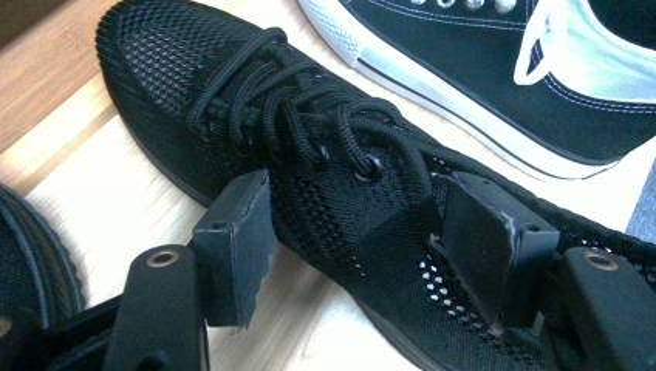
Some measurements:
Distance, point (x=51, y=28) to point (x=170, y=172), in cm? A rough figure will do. 13 centimeters
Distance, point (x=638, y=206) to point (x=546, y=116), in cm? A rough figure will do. 10 centimeters
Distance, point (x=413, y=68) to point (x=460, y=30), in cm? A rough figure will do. 3 centimeters
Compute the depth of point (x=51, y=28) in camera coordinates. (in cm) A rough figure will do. 21 centimeters
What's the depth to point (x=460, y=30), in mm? 185 millimeters
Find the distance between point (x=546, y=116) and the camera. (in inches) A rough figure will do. 7 inches
